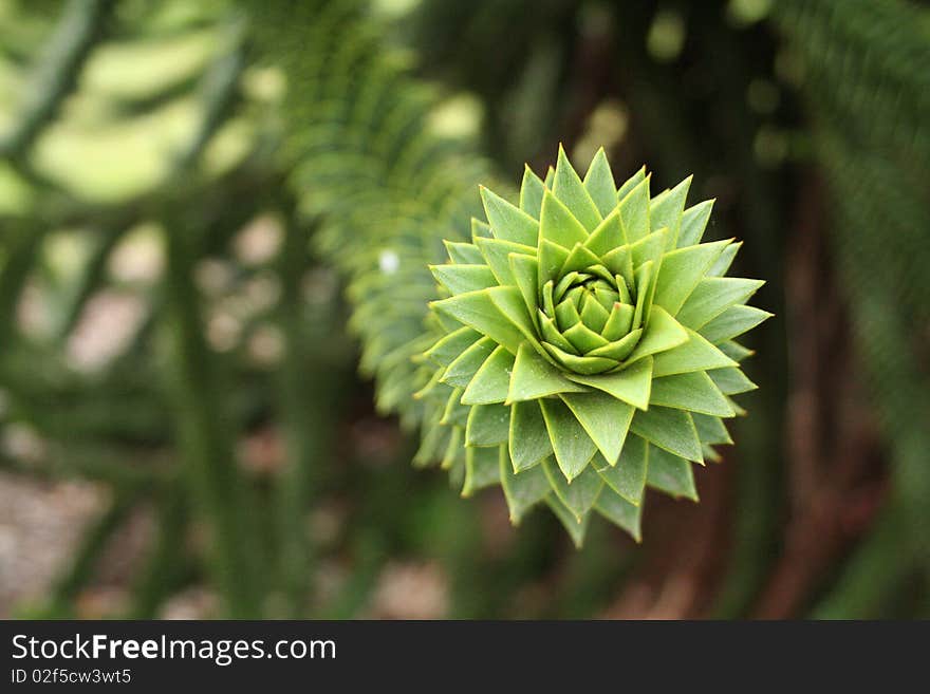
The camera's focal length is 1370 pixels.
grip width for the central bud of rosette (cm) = 2
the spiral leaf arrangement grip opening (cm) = 7
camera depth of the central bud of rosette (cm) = 25
